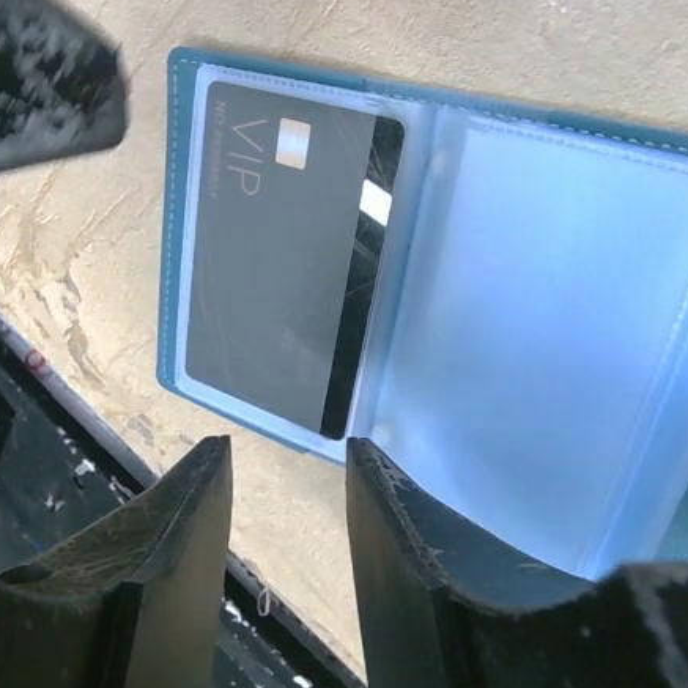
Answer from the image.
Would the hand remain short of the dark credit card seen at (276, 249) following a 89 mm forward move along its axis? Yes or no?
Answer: no
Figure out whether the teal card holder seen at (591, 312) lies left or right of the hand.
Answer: right
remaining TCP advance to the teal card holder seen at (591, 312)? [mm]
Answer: around 18 mm
